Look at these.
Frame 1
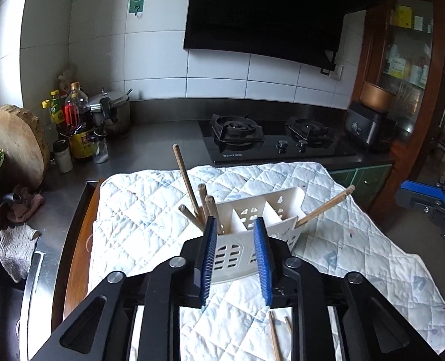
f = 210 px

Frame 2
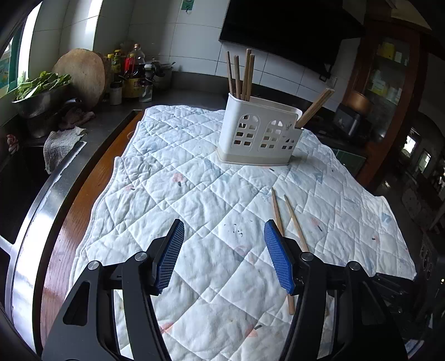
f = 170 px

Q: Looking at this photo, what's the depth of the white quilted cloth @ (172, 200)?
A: Around 26.6 cm.
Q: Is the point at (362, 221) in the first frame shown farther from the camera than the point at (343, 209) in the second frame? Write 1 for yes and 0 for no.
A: 1
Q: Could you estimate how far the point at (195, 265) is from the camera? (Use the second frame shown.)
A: Around 19.1 cm.
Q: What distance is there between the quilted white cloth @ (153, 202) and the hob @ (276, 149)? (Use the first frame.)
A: Around 58.2 cm.
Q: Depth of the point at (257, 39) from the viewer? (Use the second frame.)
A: Around 81.5 cm.
